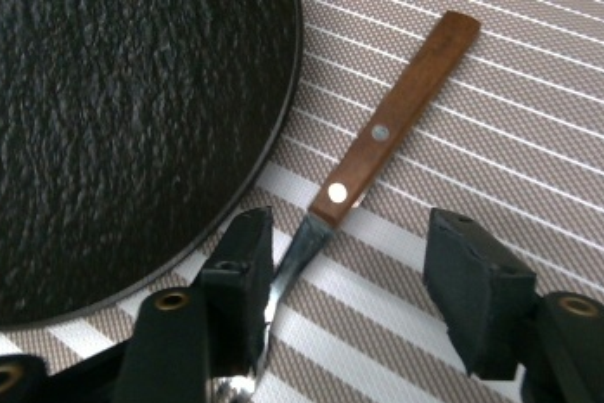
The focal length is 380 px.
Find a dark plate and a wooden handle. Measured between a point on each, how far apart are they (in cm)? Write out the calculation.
Dark plate: at (118, 99), depth ≈ 16.3 cm
Wooden handle: at (452, 37), depth ≈ 14.5 cm
Gap in the image plane ≈ 14.0 cm
Depth gap = 16.3 - 14.5 = 1.8 cm
Distance = sqrt(gap in the image plane^2 + depth gap^2) = sqrt(14.0^2 + 1.8^2) = 14.1 cm
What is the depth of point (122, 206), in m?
0.145
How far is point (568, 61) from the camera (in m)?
0.146
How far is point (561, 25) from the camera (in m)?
0.151
